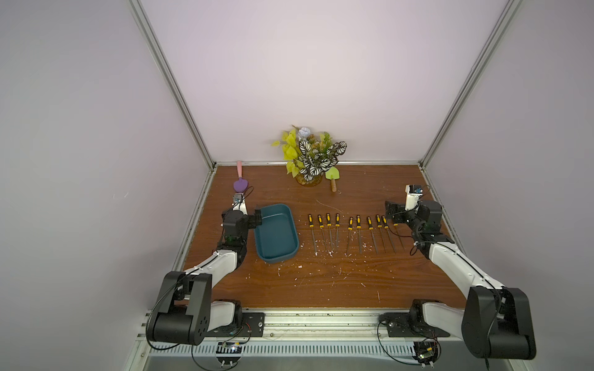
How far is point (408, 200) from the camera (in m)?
0.783
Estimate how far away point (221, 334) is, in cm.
73.4
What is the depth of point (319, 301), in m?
0.799
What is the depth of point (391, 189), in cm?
113.5
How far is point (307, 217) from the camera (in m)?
1.014
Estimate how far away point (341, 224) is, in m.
0.995
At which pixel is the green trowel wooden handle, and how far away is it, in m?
(333, 174), 1.193 m
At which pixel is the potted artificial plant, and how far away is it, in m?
(307, 156), 0.901 m
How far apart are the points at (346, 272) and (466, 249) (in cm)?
55.1
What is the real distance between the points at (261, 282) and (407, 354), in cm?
53.2
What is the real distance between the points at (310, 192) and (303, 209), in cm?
10.7
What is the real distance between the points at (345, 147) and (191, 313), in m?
0.799
